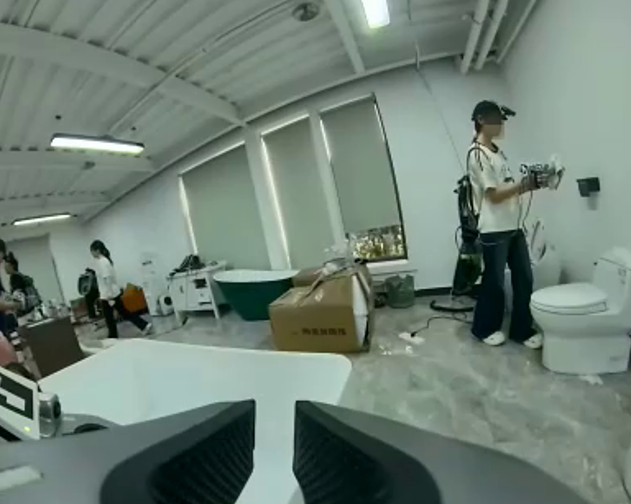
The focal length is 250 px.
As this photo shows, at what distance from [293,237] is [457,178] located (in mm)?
2179

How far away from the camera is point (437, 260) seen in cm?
288.4

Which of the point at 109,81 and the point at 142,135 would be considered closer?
the point at 109,81

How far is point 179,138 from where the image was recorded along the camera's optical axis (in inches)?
130.36

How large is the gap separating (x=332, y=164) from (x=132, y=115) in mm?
2553

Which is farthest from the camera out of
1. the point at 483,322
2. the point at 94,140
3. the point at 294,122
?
the point at 294,122

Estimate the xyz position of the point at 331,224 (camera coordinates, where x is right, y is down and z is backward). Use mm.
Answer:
(206, -367, -3277)

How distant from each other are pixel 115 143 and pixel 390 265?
3.544 m

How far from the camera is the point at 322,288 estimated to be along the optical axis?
188.2cm

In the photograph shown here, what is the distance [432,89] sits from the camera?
2.610 meters

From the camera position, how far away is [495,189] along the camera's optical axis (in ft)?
4.683

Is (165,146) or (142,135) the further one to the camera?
(165,146)

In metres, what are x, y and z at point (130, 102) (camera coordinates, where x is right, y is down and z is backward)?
(-1.930, -1.717, -2.072)

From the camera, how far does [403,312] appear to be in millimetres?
2500

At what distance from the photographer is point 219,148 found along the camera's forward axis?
3.535 meters

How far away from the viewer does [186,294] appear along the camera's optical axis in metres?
3.421

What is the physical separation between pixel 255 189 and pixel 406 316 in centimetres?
253.8

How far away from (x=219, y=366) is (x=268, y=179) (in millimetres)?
2898

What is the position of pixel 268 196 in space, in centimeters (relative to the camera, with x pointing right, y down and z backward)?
(-63.7, -78.6, -339.2)

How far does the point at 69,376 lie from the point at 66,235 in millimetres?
5517

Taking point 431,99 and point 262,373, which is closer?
point 262,373

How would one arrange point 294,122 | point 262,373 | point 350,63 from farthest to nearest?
point 294,122, point 350,63, point 262,373

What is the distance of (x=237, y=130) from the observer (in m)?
3.398
